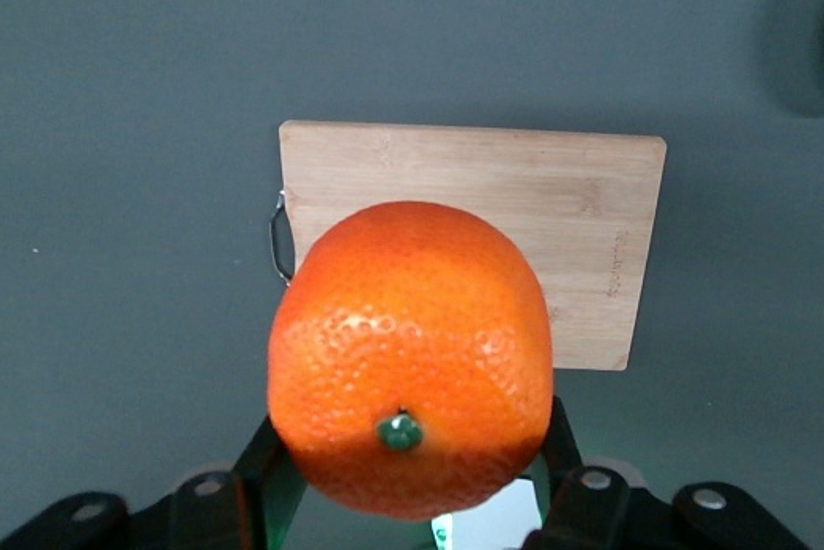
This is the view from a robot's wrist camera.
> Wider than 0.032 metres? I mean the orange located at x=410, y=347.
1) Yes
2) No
1
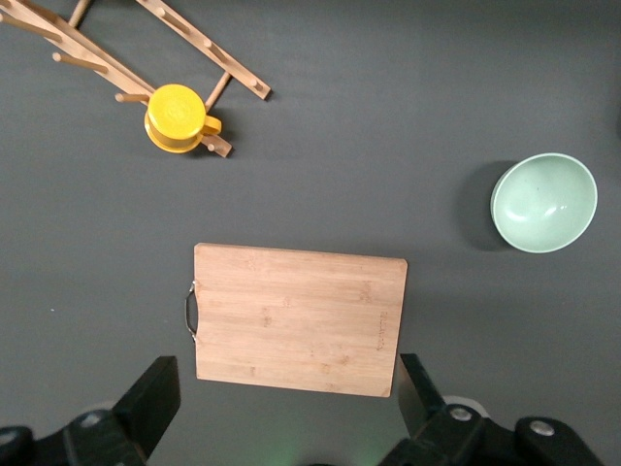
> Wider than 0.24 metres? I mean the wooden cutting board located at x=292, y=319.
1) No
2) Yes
2
